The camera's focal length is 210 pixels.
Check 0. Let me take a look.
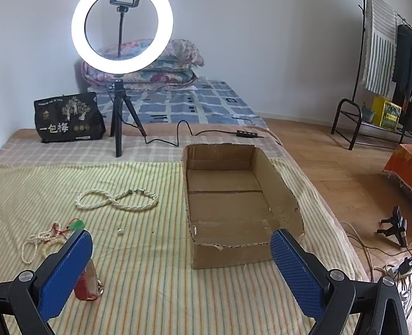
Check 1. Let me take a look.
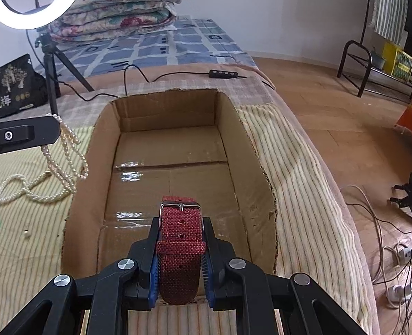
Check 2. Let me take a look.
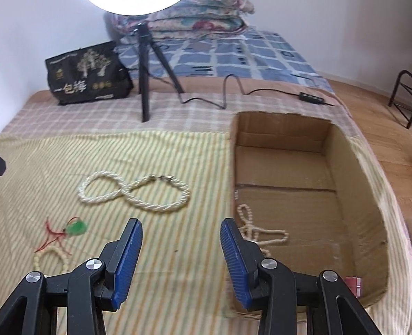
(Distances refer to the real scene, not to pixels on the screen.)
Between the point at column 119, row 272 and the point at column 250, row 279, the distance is 0.05 m.
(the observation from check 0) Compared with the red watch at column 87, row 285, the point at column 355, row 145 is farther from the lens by 1.43 m.
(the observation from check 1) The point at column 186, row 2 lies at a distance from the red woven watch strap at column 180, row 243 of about 1.64 m.
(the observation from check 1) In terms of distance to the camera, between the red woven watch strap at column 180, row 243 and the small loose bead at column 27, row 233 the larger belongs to the small loose bead.
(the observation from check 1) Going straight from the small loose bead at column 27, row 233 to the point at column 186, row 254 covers 0.25 m.
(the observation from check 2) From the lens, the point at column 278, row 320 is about 0.05 m away.
